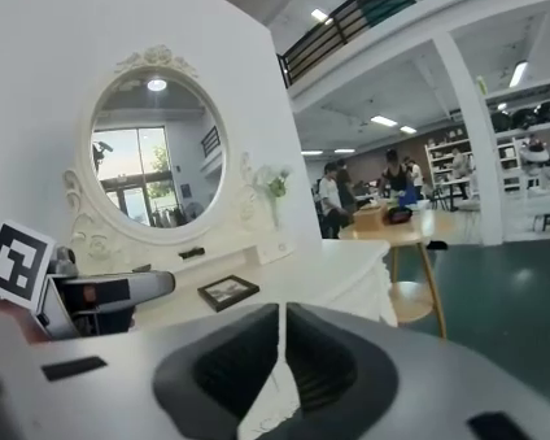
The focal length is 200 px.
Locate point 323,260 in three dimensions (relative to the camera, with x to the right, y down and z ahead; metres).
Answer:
(0.145, 0.122, 0.574)

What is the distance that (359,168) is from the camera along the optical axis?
4.466 m

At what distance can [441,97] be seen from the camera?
107.58 inches

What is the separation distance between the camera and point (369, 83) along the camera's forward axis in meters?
2.405

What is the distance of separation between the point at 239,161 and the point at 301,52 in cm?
338.3

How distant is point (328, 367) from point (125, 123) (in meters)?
0.772

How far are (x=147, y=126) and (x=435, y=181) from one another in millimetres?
5187

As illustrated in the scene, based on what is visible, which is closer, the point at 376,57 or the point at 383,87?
the point at 376,57

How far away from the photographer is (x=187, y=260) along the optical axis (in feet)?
1.774

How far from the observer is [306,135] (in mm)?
3988

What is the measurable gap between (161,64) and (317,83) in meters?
2.815

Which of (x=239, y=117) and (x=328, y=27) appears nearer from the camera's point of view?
(x=239, y=117)

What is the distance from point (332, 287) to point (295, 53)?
3.965 meters

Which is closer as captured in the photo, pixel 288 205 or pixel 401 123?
pixel 288 205

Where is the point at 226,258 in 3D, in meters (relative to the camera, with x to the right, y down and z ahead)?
(-0.171, 0.138, 0.680)

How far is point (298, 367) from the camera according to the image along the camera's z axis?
0.302ft

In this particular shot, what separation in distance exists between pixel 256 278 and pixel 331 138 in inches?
168.62

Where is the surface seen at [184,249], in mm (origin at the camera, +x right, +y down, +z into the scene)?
(-290, 99, 603)

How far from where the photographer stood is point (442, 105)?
3022 millimetres

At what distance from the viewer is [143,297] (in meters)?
0.170

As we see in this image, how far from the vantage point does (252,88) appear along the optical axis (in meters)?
0.790

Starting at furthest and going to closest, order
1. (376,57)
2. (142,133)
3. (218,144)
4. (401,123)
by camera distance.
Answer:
(401,123), (376,57), (218,144), (142,133)

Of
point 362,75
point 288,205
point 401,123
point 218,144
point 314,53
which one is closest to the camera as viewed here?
point 218,144
